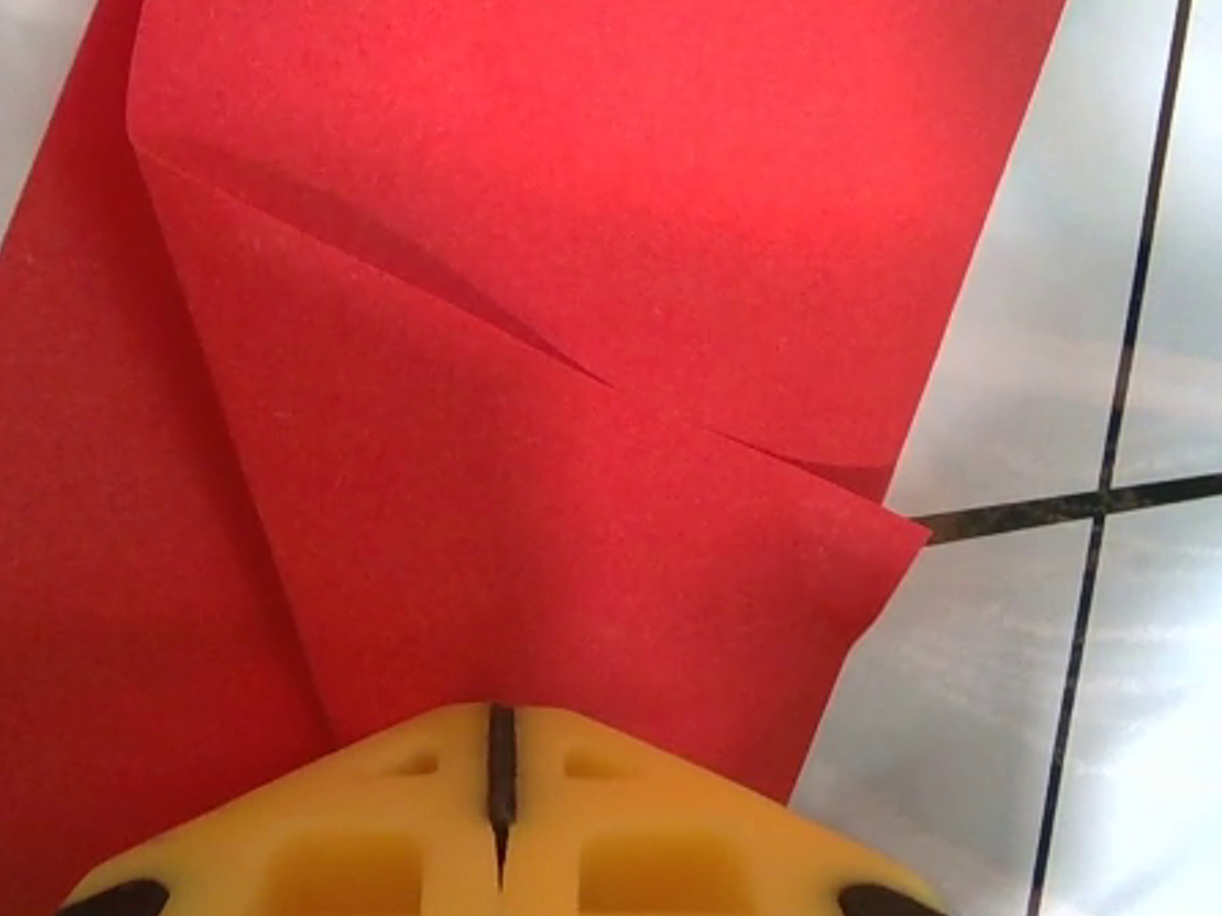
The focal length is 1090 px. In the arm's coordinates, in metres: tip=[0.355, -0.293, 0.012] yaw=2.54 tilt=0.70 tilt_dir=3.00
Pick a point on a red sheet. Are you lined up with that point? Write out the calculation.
Red sheet: at (586, 53)
Going straight down, the gripper lands at: (483, 747)
Gap right in the image ≈ 0.008 m
Gap up in the image ≈ 0.060 m
Image right, in the arm's axes = (cos(yaw), sin(yaw)) = (cos(2.54), sin(2.54)) = (-0.824, 0.566)
Image up, in the arm's axes = (-sin(yaw), cos(yaw)) = (-0.566, -0.824)
Move = gap right × image right + gap up × image up = 0.008 × (-0.824, 0.566) + 0.060 × (-0.566, -0.824) = (-0.041, -0.045) m
New position = tip + move = (0.355, -0.293) + (-0.041, -0.045) = (0.314, -0.338) m
Distance to move = √((-0.041)² + (-0.045)²) = 0.061 m
Lined up (within 0.02 m)? 0.061 ≥ 0.02, so no
